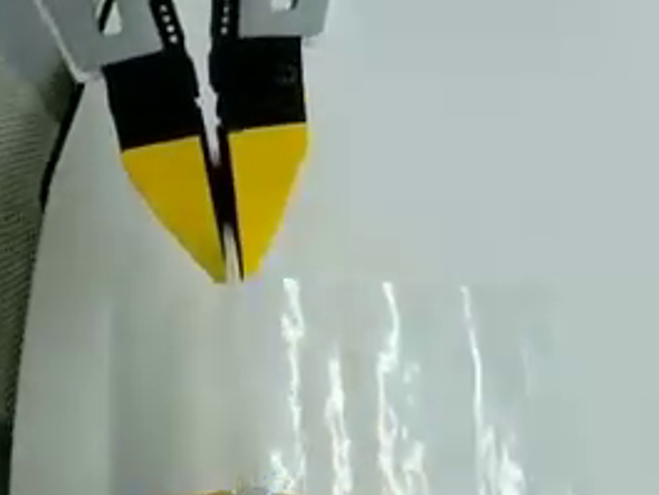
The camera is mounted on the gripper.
farther object (the spot at (309, 399) | the spot at (272, 100)) = spot at (309, 399)
which farther the spot at (329, 463) or the spot at (605, 254) = spot at (605, 254)
relative depth the spot at (98, 195) wrt the spot at (28, 421) (inches) = 2.3
